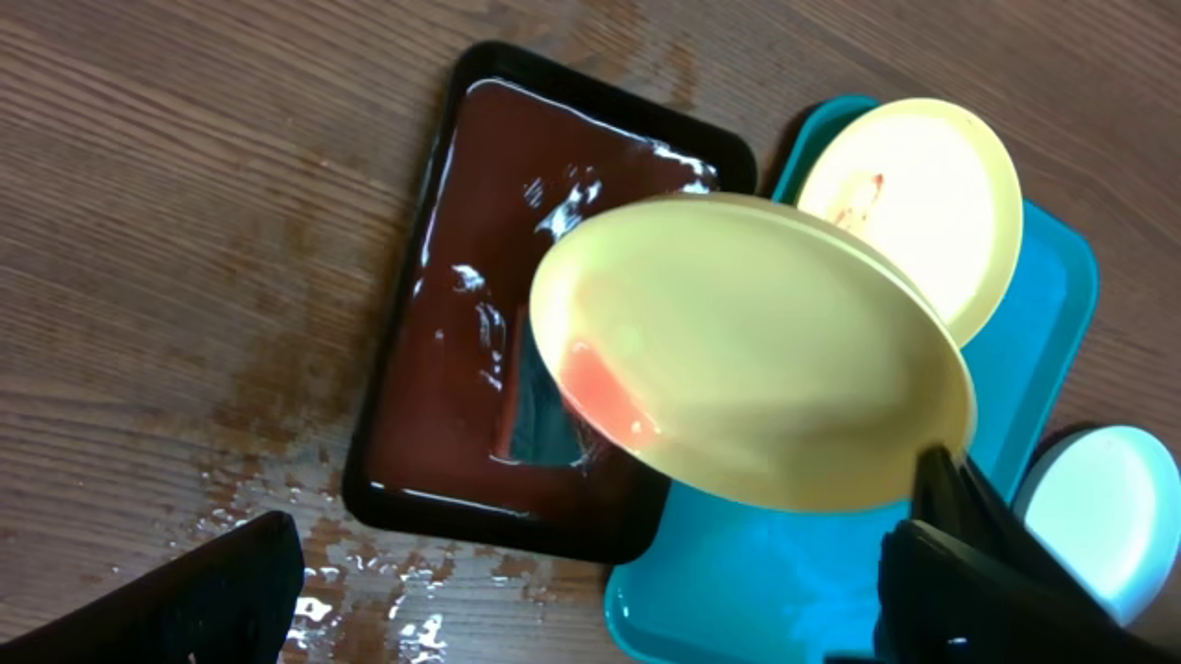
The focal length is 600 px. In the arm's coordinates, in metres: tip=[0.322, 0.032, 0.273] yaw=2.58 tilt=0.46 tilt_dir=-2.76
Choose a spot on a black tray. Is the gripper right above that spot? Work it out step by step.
Black tray: at (464, 332)
Spot straight below the gripper: (462, 348)
Gap right in the image ~ 0.001 m
Gap up in the image ~ 0.009 m
Image right, in the arm's axes = (cos(yaw), sin(yaw)) = (cos(2.58), sin(2.58)) = (-0.846, 0.533)
Image up, in the arm's axes = (-sin(yaw), cos(yaw)) = (-0.533, -0.846)
Move = gap right * image right + gap up * image up = 0.001 * (-0.846, 0.533) + 0.009 * (-0.533, -0.846) = (-0.006, -0.007) m
Target = tip + move = (0.322, 0.032) + (-0.006, -0.007) = (0.316, 0.025) m
Distance to move = sqrt((-0.006)**2 + (-0.007)**2) = 0.009 m
Lined up (within 0.02 m)? 0.009 < 0.02, so yes
